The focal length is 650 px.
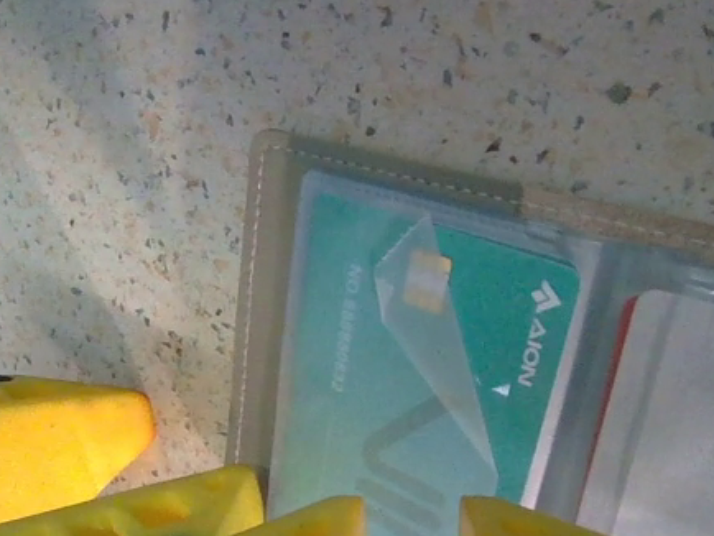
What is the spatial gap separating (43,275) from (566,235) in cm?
15.9

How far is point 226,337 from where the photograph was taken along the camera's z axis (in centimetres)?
16.1

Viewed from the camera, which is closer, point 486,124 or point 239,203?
point 486,124

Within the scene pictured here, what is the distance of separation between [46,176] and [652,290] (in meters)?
0.164

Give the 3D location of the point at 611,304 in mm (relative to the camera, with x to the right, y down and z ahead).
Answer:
(40, 6, 99)

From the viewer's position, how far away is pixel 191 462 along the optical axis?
177 mm

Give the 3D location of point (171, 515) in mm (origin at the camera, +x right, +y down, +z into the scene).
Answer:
(-35, 47, 123)

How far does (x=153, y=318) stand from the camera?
0.572 ft

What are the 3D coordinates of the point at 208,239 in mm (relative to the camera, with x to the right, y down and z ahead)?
(-36, -7, 158)

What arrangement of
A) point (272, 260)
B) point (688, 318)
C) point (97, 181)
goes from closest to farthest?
point (688, 318)
point (272, 260)
point (97, 181)

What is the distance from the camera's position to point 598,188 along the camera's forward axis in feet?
0.351

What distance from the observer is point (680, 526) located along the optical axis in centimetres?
9.9

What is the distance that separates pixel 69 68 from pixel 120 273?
0.181ft

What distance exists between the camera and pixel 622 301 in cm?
9.8

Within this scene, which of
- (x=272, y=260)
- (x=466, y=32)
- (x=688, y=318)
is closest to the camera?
(x=688, y=318)

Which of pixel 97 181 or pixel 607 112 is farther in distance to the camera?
pixel 97 181

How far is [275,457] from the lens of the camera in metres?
0.150

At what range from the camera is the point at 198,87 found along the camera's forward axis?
152 mm

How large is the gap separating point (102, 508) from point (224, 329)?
0.054m

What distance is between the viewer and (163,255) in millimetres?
168

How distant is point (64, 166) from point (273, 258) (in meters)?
0.075

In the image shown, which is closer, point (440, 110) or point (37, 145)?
point (440, 110)

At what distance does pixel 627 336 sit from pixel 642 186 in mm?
25
